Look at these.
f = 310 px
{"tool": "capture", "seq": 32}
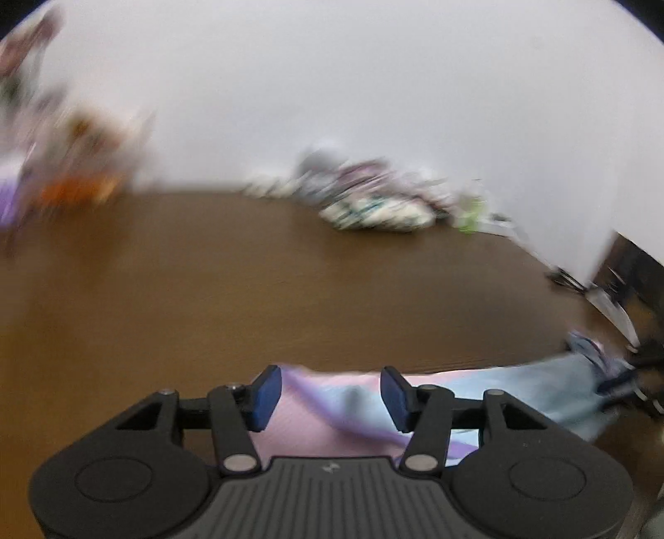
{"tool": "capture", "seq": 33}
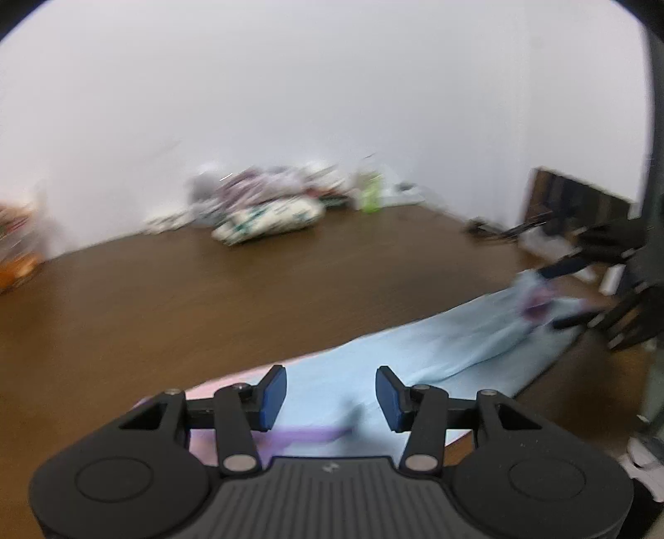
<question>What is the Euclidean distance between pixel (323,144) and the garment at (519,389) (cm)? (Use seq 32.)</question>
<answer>55.7 cm</answer>
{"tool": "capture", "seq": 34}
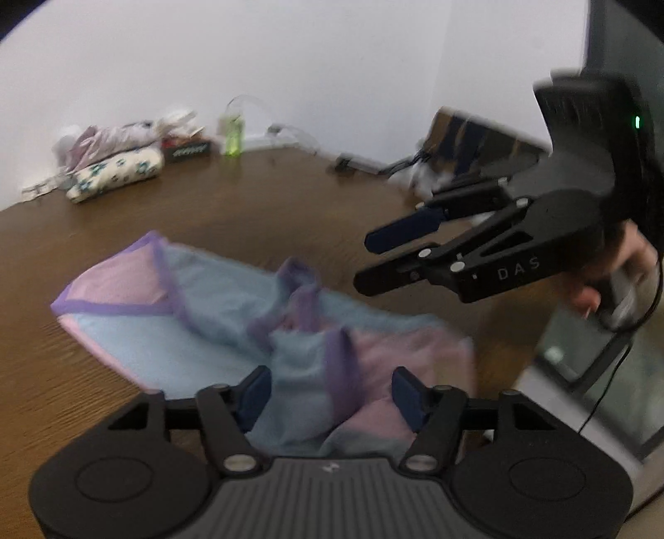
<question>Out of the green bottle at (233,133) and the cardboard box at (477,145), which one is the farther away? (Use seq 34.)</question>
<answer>the cardboard box</answer>
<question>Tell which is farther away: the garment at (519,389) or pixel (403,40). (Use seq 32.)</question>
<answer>pixel (403,40)</answer>
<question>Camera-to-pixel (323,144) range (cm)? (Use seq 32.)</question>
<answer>57.6 cm</answer>
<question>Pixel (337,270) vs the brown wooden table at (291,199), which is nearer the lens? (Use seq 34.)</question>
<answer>pixel (337,270)</answer>
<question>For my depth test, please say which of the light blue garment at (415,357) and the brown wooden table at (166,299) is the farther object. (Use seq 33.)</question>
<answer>the brown wooden table</answer>
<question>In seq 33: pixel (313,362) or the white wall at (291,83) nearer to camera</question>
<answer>pixel (313,362)</answer>
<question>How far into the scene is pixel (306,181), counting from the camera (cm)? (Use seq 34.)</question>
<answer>51.8 cm</answer>
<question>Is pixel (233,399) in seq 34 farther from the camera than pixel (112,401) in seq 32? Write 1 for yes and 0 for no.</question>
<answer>0</answer>
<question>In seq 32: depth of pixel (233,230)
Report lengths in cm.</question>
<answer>41.4 cm</answer>
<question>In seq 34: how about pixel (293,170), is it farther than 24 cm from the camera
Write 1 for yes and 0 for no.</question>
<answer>1</answer>
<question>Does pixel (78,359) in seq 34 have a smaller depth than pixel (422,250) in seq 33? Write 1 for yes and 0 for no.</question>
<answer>1</answer>
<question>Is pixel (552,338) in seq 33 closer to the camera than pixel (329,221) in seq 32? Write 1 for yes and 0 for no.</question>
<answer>1</answer>
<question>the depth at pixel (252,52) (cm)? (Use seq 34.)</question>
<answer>56.8 cm</answer>
